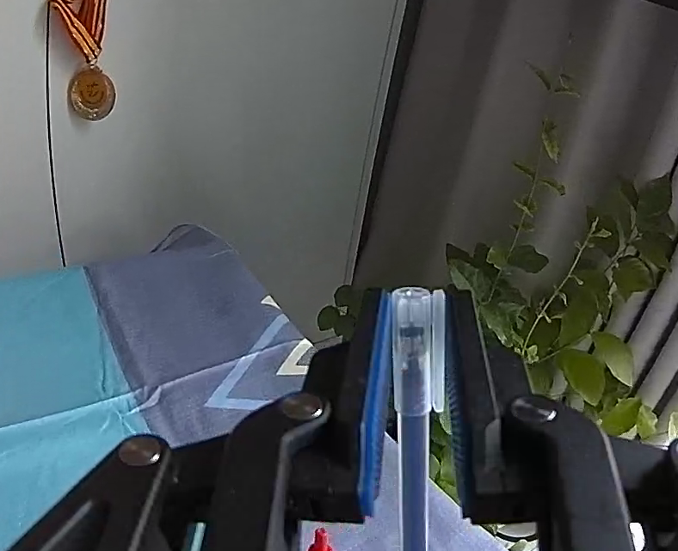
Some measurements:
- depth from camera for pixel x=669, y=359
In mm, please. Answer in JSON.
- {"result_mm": 616}
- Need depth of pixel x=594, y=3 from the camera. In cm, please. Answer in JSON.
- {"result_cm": 55.9}
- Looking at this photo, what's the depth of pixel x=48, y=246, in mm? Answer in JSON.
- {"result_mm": 655}
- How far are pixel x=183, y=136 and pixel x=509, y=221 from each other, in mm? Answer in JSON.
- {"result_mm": 496}
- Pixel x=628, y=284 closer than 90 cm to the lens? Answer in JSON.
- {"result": true}
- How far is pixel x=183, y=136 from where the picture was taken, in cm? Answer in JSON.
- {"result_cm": 68.3}
